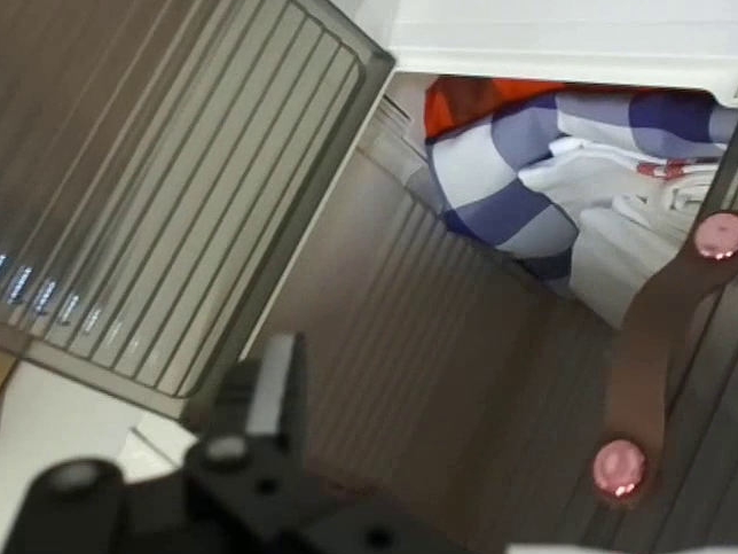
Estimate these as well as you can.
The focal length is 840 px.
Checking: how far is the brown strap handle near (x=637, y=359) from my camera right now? It's 25.0 cm away.
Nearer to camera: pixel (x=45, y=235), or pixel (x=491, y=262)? Pixel (x=45, y=235), it seems.
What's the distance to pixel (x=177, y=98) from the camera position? 36.6 cm or so.
